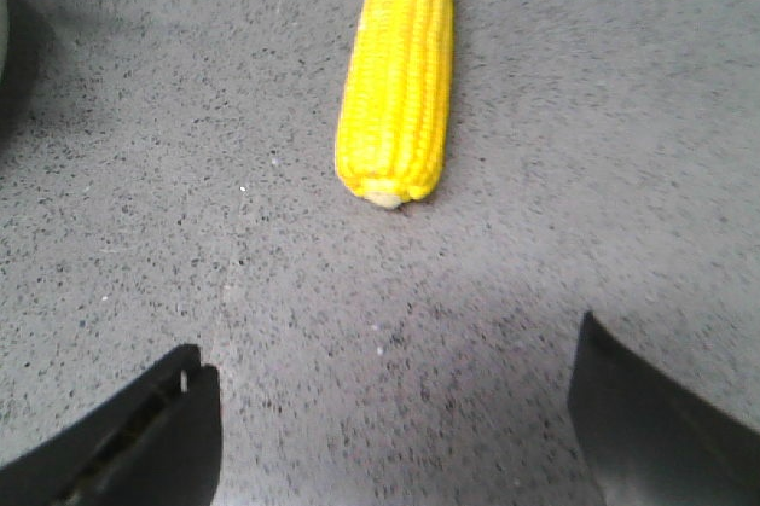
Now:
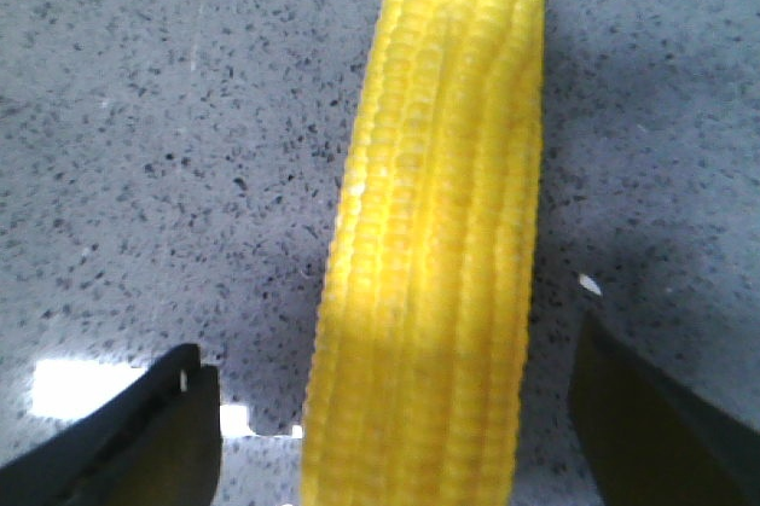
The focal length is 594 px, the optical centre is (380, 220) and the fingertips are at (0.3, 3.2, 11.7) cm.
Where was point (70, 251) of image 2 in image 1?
[210, 92]
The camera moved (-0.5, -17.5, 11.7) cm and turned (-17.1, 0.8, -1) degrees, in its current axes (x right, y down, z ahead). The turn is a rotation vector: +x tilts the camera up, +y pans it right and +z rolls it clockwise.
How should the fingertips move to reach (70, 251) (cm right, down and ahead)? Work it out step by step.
Match in image 1: (210, 92)
Lens distortion: small
Without the rotation = (210, 92) rotated by (17.1, -0.8, 1) degrees = (184, -118)
Disparity in y = -118 - 251 = -369 px
Pixels from centre = -118 - 220 = -338 px
Depth = (focal length * move down - pixels from centre * move ahead) / disparity = (594 * (-17.5) - (-338) * 11.7) / (-369) = (-10395 - (-3954.6)) / (-369) = -6440.4 / (-369) = 17.5 cm
Right of the camera = (x - centre x) * depth / focal length = (70 - 380) * 17.5 / 594 = -9.1 cm
Down from the camera = (y - centre y) * depth / focal length = (251 - 220) * 17.5 / 594 = 0.9 cm
From the fingertips = (right, down, depth) - fingertips = (-9.1, 0.9, 17.5) - (0.3, 3.2, 11.7) = (-9.4, -2.3, 5.8) cm
Between the fingers? no
